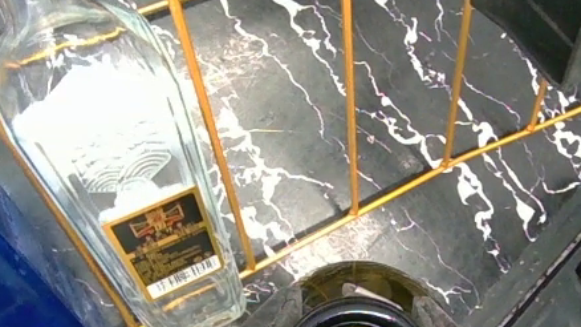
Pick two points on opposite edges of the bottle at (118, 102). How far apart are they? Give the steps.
Real span ≈ 6.5 cm
Opposite edges: (22, 152), (175, 74)
Span in pixels = sqrt((175 - 22)^2 + (152 - 74)^2) = 172 px
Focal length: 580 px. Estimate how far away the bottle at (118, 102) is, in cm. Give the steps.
Distance from the camera = focal length * real span / span in pixels = 580 * 6.5 / 172 = 21.9 cm
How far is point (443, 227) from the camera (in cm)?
46.7
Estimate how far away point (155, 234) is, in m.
0.27
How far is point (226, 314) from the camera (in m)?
0.37
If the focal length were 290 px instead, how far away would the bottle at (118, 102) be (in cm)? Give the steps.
Distance from the camera = focal length * real span / span in pixels = 290 * 6.5 / 172 = 11.0 cm
